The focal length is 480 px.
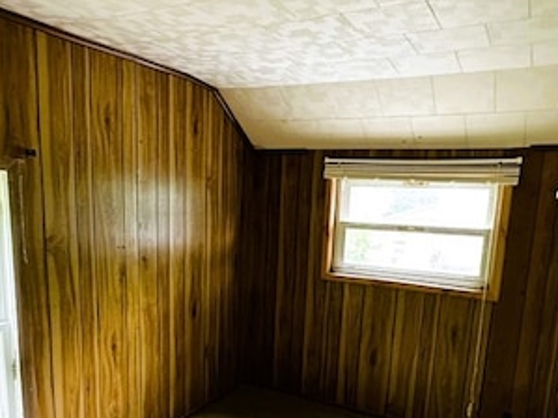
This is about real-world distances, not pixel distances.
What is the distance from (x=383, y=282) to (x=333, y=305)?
0.44 metres

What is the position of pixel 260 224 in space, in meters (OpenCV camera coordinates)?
(-0.16, 0.16, 3.88)

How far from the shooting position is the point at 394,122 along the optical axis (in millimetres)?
3116

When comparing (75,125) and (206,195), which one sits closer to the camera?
(75,125)

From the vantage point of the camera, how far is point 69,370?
7.63 feet

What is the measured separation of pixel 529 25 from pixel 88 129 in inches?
77.3

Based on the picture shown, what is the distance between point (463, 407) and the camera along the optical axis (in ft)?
10.4

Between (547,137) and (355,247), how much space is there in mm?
1402

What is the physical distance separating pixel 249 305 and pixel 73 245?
74.5 inches

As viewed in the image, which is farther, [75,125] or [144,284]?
[144,284]

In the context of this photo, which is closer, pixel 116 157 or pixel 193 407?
pixel 116 157

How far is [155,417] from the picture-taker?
2.93m

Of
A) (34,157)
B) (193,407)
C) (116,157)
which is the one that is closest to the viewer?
(34,157)

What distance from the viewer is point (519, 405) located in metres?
3.00

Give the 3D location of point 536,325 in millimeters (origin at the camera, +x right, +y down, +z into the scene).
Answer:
(1633, 766, 2996)

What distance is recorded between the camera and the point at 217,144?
3425mm

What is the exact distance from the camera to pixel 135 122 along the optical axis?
8.83 feet

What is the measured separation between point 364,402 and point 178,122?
242 centimetres

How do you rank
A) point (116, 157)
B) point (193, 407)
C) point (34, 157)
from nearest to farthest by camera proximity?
point (34, 157)
point (116, 157)
point (193, 407)

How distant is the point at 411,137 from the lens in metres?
3.22

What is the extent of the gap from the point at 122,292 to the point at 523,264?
8.12 feet

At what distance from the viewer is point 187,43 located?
7.97ft

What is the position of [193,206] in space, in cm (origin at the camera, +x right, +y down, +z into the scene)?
(-58, 1, 321)
